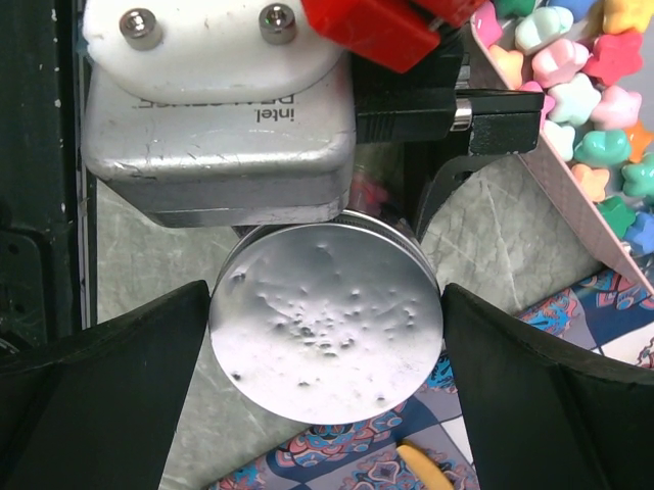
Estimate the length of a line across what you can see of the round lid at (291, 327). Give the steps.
True span ≈ 8.0 cm
Edges: (211, 336), (440, 312)
Span in the image = √((440 − 211)² + (336 − 312)²) = 230 px
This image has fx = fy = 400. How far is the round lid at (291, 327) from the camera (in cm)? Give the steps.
Distance = focal length × true span ÷ span in the image = 400 × 8.0 ÷ 230 = 13.9 cm
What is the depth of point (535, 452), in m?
0.077
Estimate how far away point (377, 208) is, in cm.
18.0
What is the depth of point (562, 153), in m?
0.198
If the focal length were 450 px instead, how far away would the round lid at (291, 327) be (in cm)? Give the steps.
Distance = focal length × true span ÷ span in the image = 450 × 8.0 ÷ 230 = 15.7 cm
